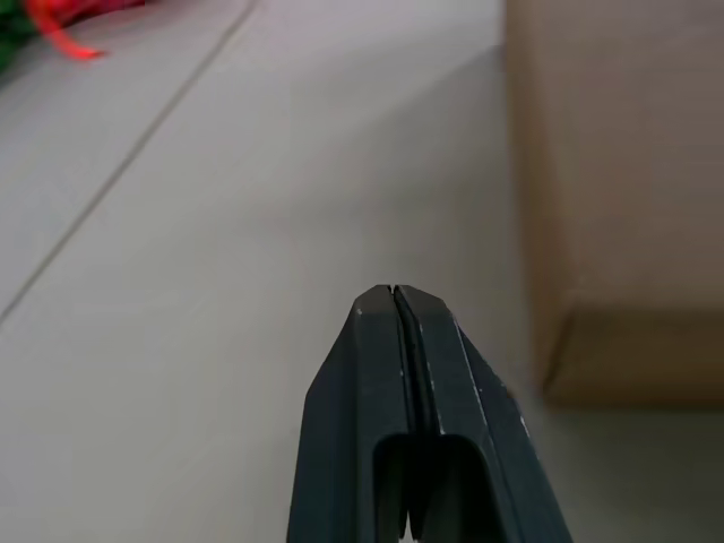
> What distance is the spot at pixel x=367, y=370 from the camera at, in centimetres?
6.4 cm
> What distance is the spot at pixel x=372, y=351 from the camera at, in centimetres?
6.7 cm
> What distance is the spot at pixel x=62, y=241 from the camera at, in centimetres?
23.0 cm
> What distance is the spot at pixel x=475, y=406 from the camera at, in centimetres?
6.0 cm
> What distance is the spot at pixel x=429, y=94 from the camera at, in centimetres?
20.9 cm
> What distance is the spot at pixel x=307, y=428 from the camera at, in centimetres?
5.9 cm
